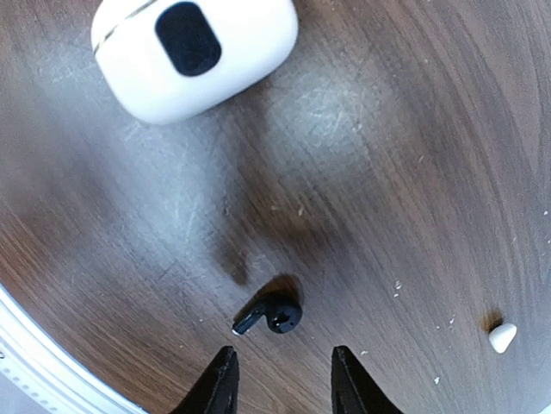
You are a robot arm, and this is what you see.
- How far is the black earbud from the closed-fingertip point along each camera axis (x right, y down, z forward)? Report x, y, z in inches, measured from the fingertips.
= (0.0, -0.5, 0.7)
